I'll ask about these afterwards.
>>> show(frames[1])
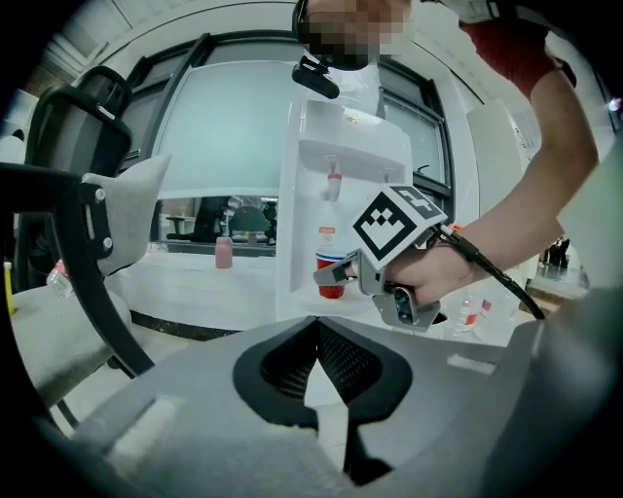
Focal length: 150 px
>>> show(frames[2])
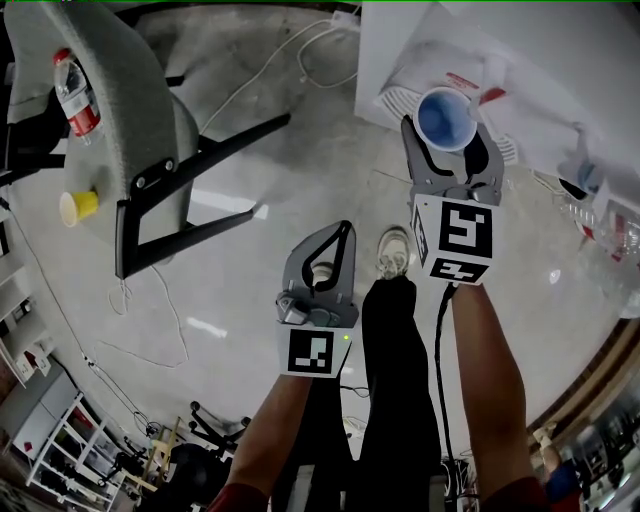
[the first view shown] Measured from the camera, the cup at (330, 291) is 264 mm away.
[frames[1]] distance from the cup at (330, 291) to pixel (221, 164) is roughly 1000 mm
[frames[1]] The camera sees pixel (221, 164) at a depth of 771 mm.
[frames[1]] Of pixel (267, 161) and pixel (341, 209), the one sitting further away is pixel (267, 161).
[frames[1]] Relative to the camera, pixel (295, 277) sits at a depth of 281 mm.
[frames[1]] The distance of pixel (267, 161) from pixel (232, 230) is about 501 mm.
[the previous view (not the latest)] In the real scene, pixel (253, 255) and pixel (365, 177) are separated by 809 mm, point to point.
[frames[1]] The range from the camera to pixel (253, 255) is 898 mm.
